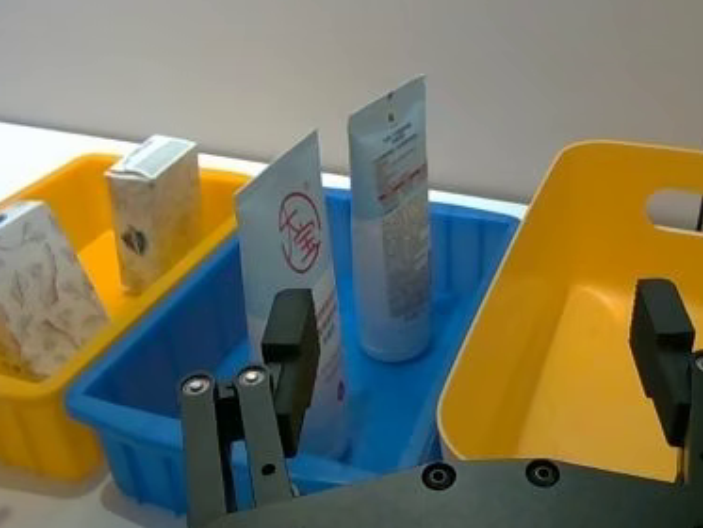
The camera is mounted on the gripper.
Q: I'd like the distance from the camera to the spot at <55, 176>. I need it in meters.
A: 0.574 m
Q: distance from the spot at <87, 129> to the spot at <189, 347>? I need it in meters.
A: 0.433 m
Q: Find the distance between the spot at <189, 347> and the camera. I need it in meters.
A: 0.449 m
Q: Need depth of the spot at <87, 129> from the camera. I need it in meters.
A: 0.796 m
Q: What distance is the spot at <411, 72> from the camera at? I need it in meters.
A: 0.595 m
